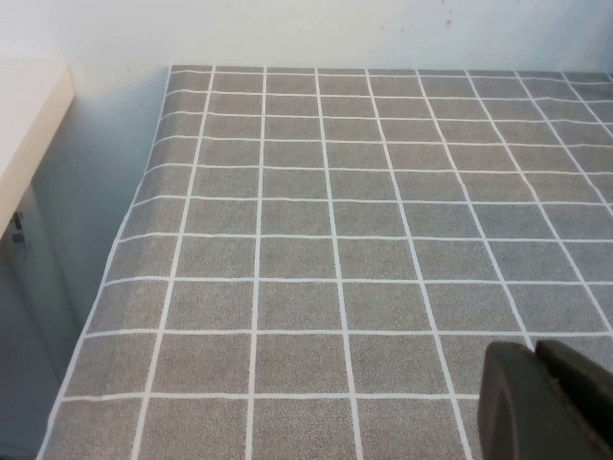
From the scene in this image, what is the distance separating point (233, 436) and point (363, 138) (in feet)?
0.933

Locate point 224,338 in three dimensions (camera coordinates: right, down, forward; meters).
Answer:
(-0.042, 0.055, 0.313)

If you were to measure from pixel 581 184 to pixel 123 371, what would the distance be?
0.350m

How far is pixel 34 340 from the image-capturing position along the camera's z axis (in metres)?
0.705

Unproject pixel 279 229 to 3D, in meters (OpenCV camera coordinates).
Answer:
(-0.016, -0.005, 0.385)

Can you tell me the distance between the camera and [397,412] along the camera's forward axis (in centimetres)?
28.3

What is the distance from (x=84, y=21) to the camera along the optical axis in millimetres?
530

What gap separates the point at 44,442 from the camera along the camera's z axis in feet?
0.877

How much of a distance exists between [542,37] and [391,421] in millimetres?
452

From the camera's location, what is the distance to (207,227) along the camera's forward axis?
0.383 metres

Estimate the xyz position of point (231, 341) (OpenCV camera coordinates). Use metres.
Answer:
(-0.038, 0.056, 0.311)

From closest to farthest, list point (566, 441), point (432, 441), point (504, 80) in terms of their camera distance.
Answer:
1. point (566, 441)
2. point (432, 441)
3. point (504, 80)

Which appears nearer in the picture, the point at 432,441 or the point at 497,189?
the point at 432,441

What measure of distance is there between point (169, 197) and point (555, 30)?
0.415m

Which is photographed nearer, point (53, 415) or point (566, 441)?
point (566, 441)

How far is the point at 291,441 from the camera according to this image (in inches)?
10.63

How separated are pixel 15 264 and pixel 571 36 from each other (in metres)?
0.616

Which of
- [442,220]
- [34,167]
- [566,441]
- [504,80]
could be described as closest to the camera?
[566,441]

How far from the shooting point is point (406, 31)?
558 millimetres

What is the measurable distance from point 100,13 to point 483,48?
0.364 meters

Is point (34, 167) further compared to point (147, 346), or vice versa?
point (34, 167)

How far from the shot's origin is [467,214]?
1.334ft

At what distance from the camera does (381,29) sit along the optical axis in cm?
55.5
